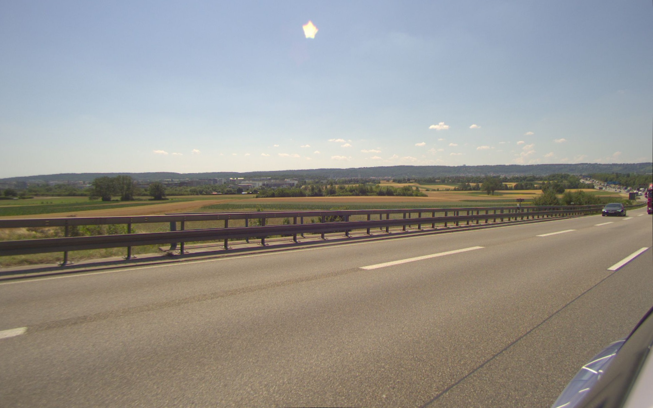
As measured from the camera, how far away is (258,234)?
10.8m

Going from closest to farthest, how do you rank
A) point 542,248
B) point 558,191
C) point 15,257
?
point 15,257
point 542,248
point 558,191

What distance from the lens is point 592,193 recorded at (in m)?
56.4

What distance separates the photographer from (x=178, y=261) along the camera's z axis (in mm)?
8702

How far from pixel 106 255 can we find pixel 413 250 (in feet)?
28.5

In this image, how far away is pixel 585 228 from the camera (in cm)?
1906

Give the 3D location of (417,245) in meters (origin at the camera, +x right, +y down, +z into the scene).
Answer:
(3.30, 1.53, 11.73)

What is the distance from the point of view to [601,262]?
8.38 metres

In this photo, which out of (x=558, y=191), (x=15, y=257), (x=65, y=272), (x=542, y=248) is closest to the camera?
(x=65, y=272)

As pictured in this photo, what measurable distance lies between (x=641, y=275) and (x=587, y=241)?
22.5 feet

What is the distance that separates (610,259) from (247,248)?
393 inches

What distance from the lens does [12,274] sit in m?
6.89

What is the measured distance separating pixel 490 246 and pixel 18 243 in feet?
41.9

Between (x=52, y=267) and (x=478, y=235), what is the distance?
14.8 metres

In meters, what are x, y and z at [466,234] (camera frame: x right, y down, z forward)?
(6.74, 1.55, 15.81)

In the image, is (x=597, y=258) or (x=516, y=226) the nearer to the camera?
(x=597, y=258)

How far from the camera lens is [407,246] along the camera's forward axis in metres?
11.6

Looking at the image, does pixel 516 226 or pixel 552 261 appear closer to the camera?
pixel 552 261

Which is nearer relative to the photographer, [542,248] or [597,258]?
[597,258]

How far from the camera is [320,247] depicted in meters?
11.4

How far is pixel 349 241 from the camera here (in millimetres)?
12742

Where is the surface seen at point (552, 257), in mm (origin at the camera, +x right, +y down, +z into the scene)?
(6276, 1512, 9206)

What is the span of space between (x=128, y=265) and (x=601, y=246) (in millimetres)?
14433
